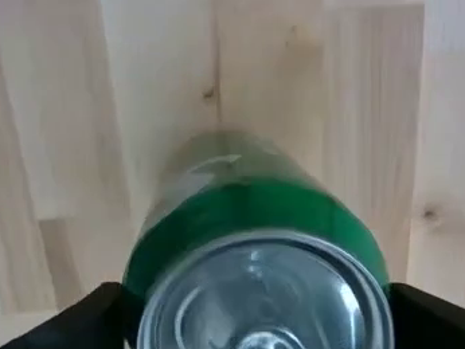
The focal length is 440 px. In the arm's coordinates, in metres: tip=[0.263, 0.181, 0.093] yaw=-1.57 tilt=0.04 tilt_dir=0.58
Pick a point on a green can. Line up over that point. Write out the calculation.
Green can: at (257, 248)
Going straight down, the gripper lands at: (269, 304)
Gap right in the picture ≈ -0.004 m
Gap up in the picture ≈ 0.021 m
Picture right, in the arm's axes = (cos(yaw), sin(yaw)) = (cos(-1.57), sin(-1.57)) = (0.001, -1.000)
Picture up, in the arm's axes = (-sin(yaw), cos(yaw)) = (1.000, 0.001)
Move = gap right × picture right + gap up × picture up = -0.004 × (0.001, -1.000) + 0.021 × (1.000, 0.001) = (0.021, 0.004) m
Goal = tip + move = (0.263, 0.181) + (0.021, 0.004) = (0.284, 0.185) m
Length of the move = √(0.021² + 0.004²) = 0.021 m
Lined up before moving (within 0.02 m)? 0.021 ≥ 0.02, so no
